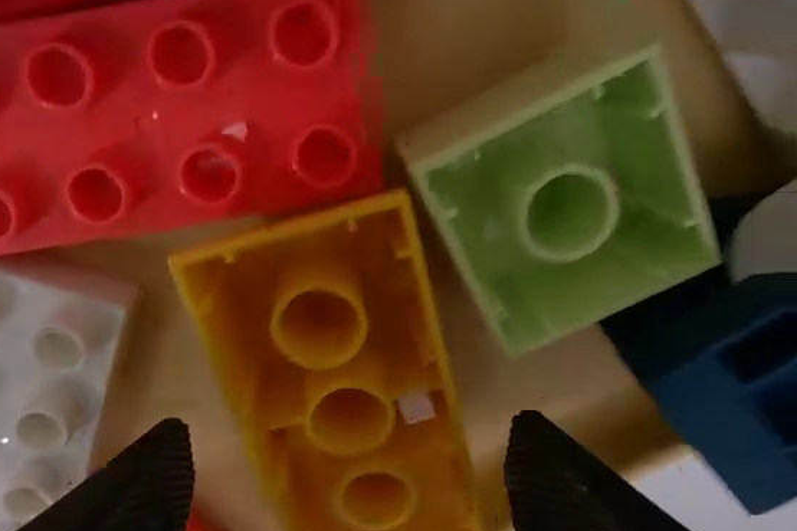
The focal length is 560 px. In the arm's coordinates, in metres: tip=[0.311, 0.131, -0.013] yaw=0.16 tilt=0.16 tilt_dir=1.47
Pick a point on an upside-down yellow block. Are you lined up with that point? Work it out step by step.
Upside-down yellow block: at (367, 416)
Spot straight below the gripper: (351, 446)
Offset right in the image ≈ 0.002 m
Offset up in the image ≈ 0.008 m
Image right, in the arm's axes = (cos(yaw), sin(yaw)) = (cos(0.16), sin(0.16)) = (0.987, 0.159)
Image up, in the arm's axes = (-sin(yaw), cos(yaw)) = (-0.159, 0.987)
Move = offset right × image right + offset up × image up = 0.002 × (0.987, 0.159) + 0.008 × (-0.159, 0.987) = (0.001, 0.008) m
Goal = tip + move = (0.311, 0.131) + (0.001, 0.008) = (0.312, 0.139) m
Length of the move = √(0.001² + 0.008²) = 0.008 m
Lined up (within 0.02 m)? 0.008 < 0.02, so yes
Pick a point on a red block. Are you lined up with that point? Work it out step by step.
Red block: at (151, 110)
Spot straight below the gripper: (351, 446)
Offset right in the image ≈ -0.029 m
Offset up in the image ≈ 0.055 m
Image right, in the arm's axes = (cos(yaw), sin(yaw)) = (cos(0.16), sin(0.16)) = (0.987, 0.159)
Image up, in the arm's axes = (-sin(yaw), cos(yaw)) = (-0.159, 0.987)
Move = offset right × image right + offset up × image up = -0.029 × (0.987, 0.159) + 0.055 × (-0.159, 0.987) = (-0.037, 0.050) m
Goal = tip + move = (0.311, 0.131) + (-0.037, 0.050) = (0.274, 0.181) m
Length of the move = √((-0.037)² + 0.050²) = 0.062 m
Lined up (within 0.02 m)? 0.062 ≥ 0.02, so no
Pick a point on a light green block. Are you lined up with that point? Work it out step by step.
Light green block: at (570, 200)
Spot straight below the gripper: (351, 446)
Offset right in the image ≈ 0.030 m
Offset up in the image ≈ 0.043 m
Image right, in the arm's axes = (cos(yaw), sin(yaw)) = (cos(0.16), sin(0.16)) = (0.987, 0.159)
Image up, in the arm's axes = (-sin(yaw), cos(yaw)) = (-0.159, 0.987)
Move = offset right × image right + offset up × image up = 0.030 × (0.987, 0.159) + 0.043 × (-0.159, 0.987) = (0.023, 0.047) m
Goal = tip + move = (0.311, 0.131) + (0.023, 0.047) = (0.334, 0.178) m
Length of the move = √(0.023² + 0.047²) = 0.052 m
Lined up (within 0.02 m)? 0.052 ≥ 0.02, so no
